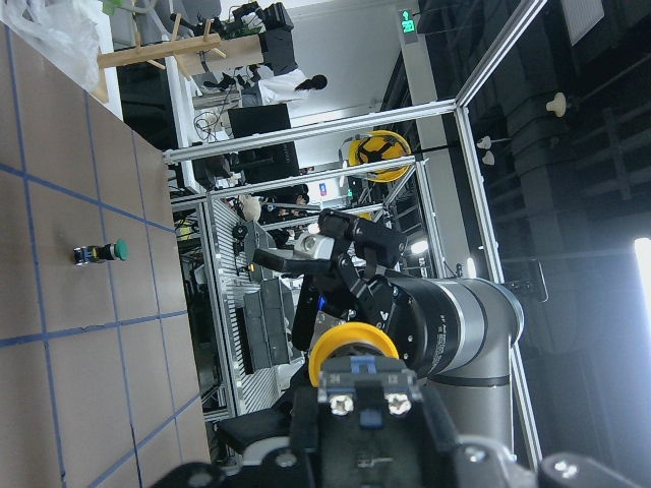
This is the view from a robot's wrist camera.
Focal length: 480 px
Say whether point 431,321 sits closer to the lens than point 95,410 does. True or false? -> True.
I need the depth offset of point 468,89 relative to point 103,191, please. Reply in plain English. -> Behind point 103,191, at a greater camera distance, sits point 468,89, by 36.8 cm.
Say whether point 70,269 sits closer to the lens than point 360,240 does. True or false? -> False.
